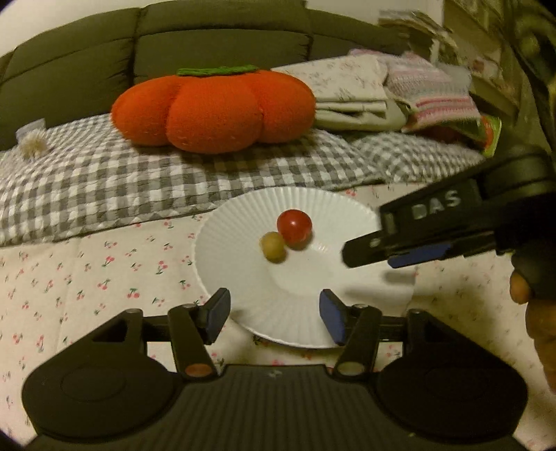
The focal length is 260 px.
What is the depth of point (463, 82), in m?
0.928
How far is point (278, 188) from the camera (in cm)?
31.2
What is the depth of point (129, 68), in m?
0.596
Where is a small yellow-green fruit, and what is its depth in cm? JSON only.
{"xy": [274, 245], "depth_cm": 25.6}
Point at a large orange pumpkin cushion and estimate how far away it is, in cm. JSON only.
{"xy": [212, 108], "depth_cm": 28.8}
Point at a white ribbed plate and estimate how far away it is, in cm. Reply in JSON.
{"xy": [236, 222], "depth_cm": 27.3}
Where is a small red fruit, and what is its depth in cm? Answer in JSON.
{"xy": [294, 224], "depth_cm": 26.3}
